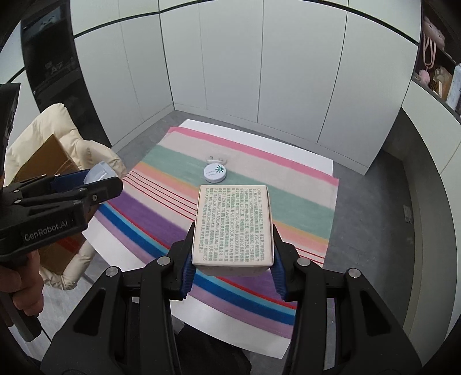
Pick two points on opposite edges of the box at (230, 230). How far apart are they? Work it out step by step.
Physical size ≈ 4.2 cm
Endpoints: (194, 230), (272, 231)
Size in pixels = √((272 − 194)² + (231 − 230)²) = 78 px
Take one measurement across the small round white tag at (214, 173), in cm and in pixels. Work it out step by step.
Physical size ≈ 5.7 cm
Endpoints: (203, 173), (226, 173)
Size in pixels = 226 − 203 = 23 px
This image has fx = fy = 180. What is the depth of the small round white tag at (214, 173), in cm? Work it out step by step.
Distance = focal length × physical size / size in pixels = 180 × 5.7 / 23 = 44.6 cm
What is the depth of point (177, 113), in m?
1.572
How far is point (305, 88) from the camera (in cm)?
89.5
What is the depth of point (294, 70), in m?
0.848
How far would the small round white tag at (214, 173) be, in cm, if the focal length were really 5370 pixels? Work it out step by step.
Distance = focal length × physical size / size in pixels = 5370 × 5.7 / 23 = 1330.8 cm
